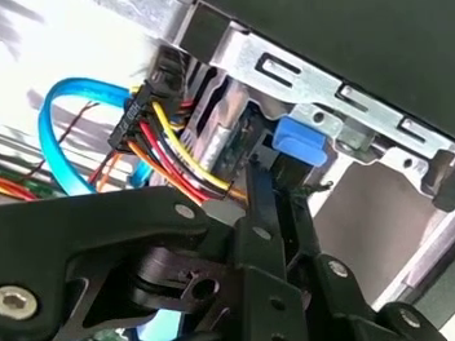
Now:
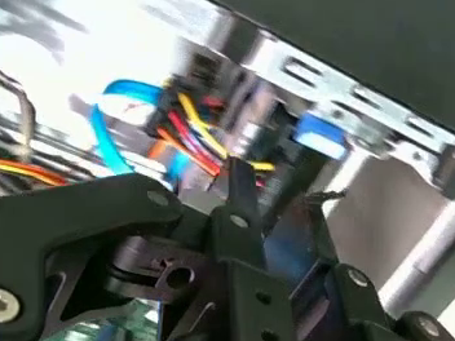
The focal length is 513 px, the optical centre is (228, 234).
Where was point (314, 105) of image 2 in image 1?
[293, 107]
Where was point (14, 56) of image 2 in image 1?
out of view
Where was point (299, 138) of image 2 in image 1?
[276, 144]
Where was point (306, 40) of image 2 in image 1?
[283, 34]
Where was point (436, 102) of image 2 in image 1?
[430, 104]
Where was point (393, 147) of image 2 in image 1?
[381, 153]
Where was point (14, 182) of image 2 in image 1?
out of view
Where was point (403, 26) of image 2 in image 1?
[395, 17]
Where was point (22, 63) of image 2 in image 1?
out of view
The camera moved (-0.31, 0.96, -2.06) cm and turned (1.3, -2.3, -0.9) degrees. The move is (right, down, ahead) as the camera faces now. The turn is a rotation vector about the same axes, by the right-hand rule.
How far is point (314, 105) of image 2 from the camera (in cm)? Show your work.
Match in image 1: (293, 107)
Lens distortion: small
Corrected for the turn = (293, 107) rotated by (-1.3, 2.3, 0.9) degrees = (316, 120)
Parallax in y = 120 - 105 = 15 px
Pixels from centre = 120 - 234 = -114 px
Depth = (focal length · move down - pixels from centre · move ahead) / parallax = (513 · 0.96 - (-114) · (-2.06)) / 15 = (492.48 - 234.84) / 15 = 257.64 / 15 = 17.2 cm
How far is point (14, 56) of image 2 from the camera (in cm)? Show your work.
Match in image 1: out of view, so can't triangulate
Depth ≈ 30.3 cm
